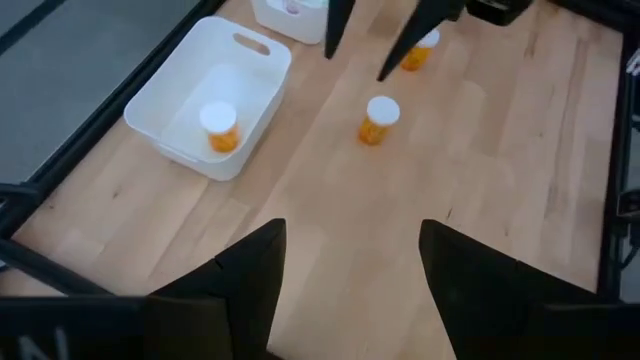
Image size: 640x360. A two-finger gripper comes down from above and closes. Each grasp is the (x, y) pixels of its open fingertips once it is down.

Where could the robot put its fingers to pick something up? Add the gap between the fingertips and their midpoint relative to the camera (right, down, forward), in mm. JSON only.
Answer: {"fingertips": [[357, 111], [397, 133]], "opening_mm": 65, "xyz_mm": [78, -87, 464]}

